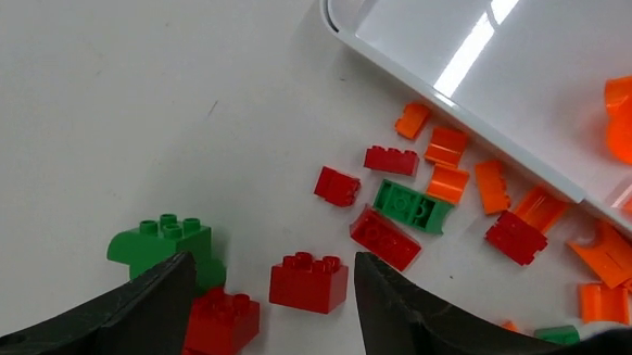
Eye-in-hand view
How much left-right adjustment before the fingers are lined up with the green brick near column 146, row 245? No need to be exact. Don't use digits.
seven centimetres to the left

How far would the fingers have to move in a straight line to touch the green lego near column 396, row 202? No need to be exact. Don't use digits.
eight centimetres

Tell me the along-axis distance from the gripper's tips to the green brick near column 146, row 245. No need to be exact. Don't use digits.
four centimetres

